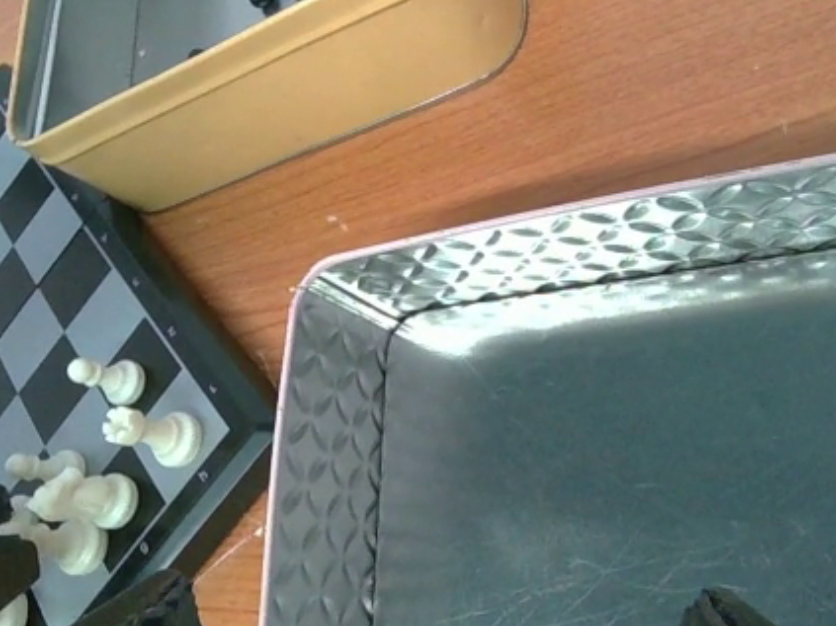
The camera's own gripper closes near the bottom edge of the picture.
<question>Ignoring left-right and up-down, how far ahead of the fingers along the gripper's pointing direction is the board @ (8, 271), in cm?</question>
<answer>Along the gripper's pointing direction, the board lies ahead of the fingertips by 23.3 cm.</answer>
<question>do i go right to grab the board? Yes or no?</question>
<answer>No</answer>
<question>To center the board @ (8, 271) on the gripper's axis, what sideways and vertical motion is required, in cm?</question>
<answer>To center the board @ (8, 271) on the tool axis, the gripper moves 18.7 cm left and 4.8 cm down.</answer>
